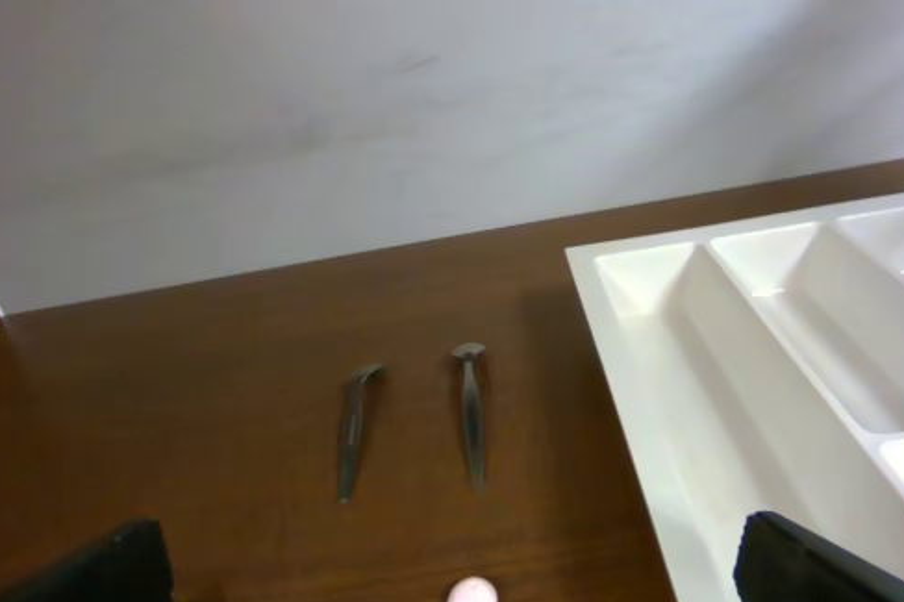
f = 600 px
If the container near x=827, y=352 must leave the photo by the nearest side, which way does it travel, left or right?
Right.
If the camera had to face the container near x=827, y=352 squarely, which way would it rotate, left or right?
Right.
